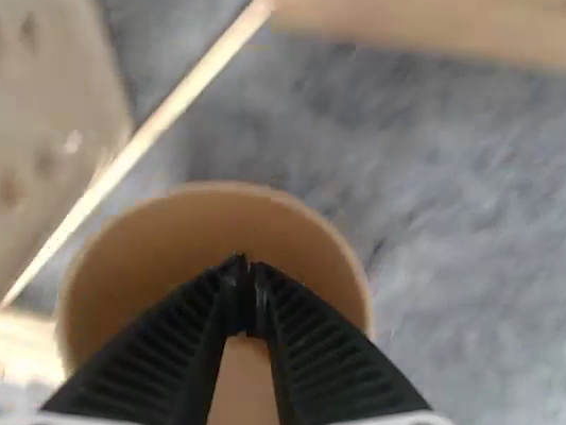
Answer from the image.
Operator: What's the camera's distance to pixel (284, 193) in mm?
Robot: 170 millimeters
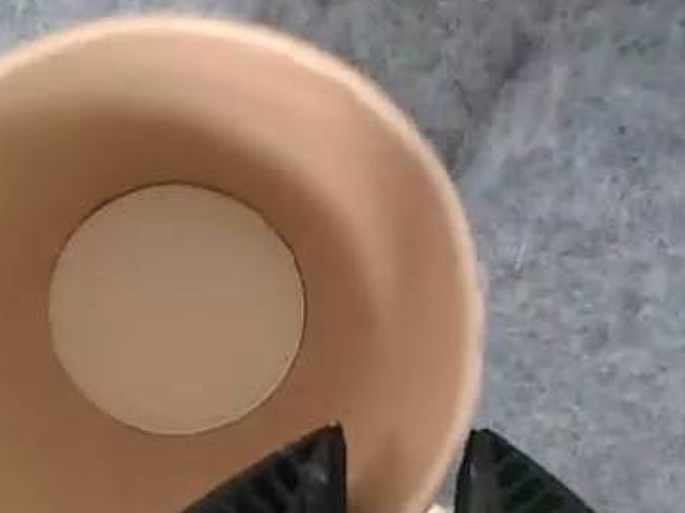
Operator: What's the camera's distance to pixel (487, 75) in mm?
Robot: 180 millimeters
